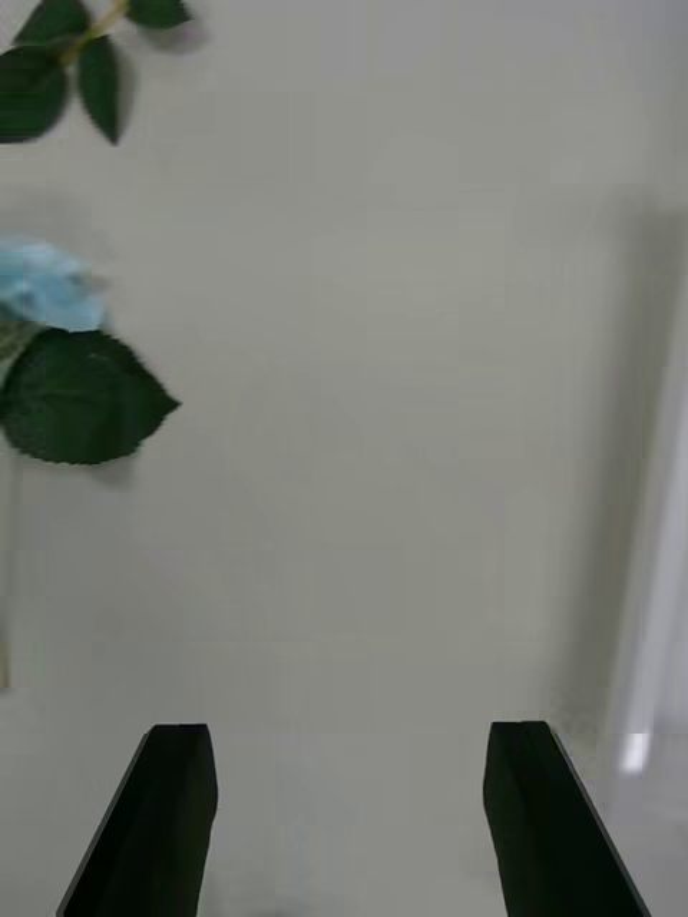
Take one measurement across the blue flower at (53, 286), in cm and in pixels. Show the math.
True size ~ 4.8 cm
Edge pixels: (53, 247), (53, 327)
Size in pixels = 327 - 247 = 80 px
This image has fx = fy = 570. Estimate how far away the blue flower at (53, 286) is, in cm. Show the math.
Distance = focal length * true size / size in pixels = 570 * 4.8 / 80 = 34.2 cm
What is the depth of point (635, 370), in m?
0.287
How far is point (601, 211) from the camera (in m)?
0.283
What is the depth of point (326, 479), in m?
0.331
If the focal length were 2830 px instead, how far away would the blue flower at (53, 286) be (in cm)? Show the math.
Distance = focal length * true size / size in pixels = 2830 * 4.8 / 80 = 169.8 cm
